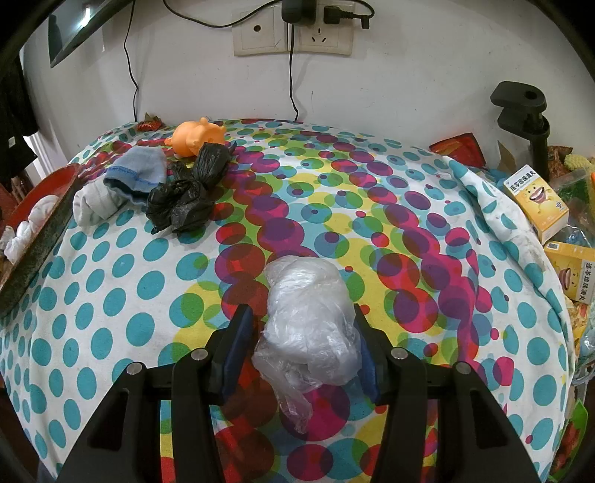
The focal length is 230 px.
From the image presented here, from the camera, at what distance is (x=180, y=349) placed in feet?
0.367

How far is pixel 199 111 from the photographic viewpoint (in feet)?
1.080

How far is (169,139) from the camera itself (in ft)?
0.744

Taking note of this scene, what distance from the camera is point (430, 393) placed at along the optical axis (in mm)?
61

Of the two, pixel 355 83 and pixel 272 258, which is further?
pixel 355 83

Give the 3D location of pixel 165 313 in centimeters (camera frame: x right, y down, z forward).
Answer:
(-8.4, 3.9, 12.5)

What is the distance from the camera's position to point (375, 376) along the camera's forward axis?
0.225ft

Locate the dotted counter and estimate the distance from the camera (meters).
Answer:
[112, 297], 0.129 meters

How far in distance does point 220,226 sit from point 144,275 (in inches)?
2.85

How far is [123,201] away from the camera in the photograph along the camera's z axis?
7.49 inches

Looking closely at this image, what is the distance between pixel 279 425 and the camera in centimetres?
8.8

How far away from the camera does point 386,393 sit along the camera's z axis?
2.45 inches

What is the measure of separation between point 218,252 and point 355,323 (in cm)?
10.7

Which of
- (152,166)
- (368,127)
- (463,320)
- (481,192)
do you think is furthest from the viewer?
(368,127)

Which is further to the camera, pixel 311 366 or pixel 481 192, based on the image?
pixel 481 192

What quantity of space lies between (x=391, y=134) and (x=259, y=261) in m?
0.270

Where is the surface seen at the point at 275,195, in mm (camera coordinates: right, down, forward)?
(-19, -49, 195)

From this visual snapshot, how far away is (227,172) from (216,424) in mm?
220
